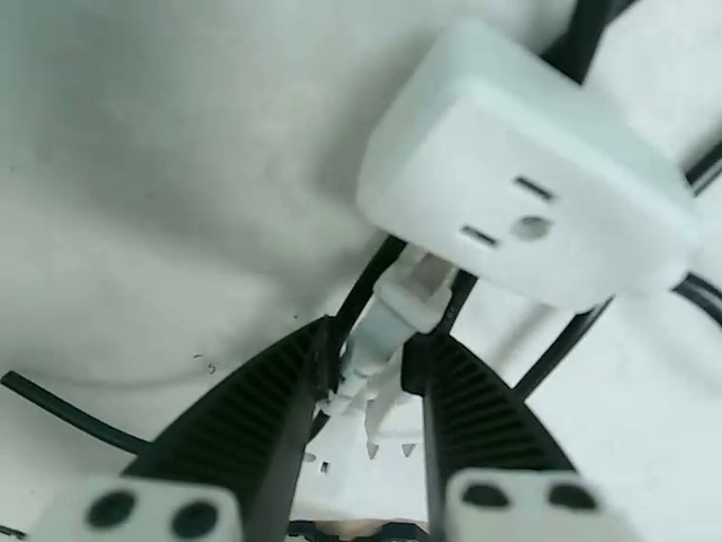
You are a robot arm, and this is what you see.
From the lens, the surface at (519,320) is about 14 cm away.
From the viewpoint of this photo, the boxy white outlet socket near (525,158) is 7 cm away.
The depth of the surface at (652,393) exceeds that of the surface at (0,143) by 6 cm.
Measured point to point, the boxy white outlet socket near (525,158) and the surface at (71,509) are 8 cm apart.
